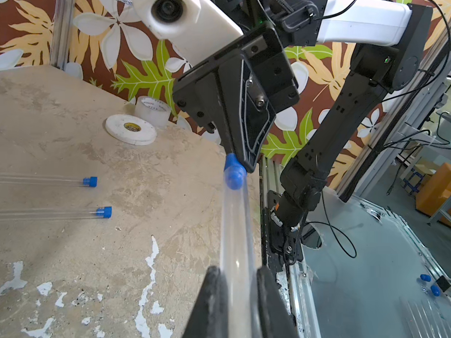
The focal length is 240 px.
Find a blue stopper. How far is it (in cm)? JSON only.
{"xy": [235, 172], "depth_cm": 13.9}
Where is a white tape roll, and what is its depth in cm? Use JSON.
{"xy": [127, 127], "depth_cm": 61.2}
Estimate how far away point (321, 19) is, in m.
0.281
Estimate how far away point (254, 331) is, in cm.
6.4
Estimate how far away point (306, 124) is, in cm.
79.3
